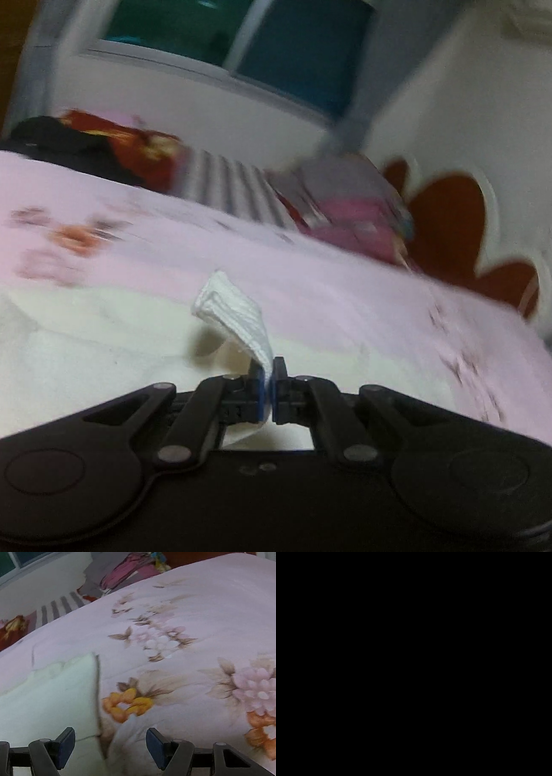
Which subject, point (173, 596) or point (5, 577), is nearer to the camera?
point (173, 596)

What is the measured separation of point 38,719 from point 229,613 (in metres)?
0.395

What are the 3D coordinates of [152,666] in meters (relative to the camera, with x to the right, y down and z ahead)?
(0.023, 0.003, 0.304)

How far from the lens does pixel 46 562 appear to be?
1.575m

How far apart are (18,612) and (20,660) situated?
162.2 centimetres

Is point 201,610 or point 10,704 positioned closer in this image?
point 10,704

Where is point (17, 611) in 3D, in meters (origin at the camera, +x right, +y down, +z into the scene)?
(-1.193, -0.574, 1.633)

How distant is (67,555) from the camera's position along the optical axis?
1.628 metres

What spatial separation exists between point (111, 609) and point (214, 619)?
26.3 centimetres

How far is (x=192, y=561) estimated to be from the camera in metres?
1.175

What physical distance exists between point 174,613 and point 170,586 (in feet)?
0.513

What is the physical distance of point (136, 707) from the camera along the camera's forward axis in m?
0.250

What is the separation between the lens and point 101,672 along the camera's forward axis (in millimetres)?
315

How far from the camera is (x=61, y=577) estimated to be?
5.594 feet

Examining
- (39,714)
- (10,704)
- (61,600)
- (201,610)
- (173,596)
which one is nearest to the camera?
(39,714)

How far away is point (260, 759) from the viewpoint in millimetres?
148

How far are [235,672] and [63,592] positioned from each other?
75.64 inches

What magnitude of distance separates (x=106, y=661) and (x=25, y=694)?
0.525 feet

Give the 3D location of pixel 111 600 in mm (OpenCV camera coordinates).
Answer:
(-70, -181, 525)

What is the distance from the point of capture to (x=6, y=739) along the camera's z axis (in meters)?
0.229

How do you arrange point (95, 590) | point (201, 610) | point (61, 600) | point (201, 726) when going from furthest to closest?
1. point (61, 600)
2. point (95, 590)
3. point (201, 610)
4. point (201, 726)

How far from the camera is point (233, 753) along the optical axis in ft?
0.247

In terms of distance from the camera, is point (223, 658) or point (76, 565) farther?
point (76, 565)
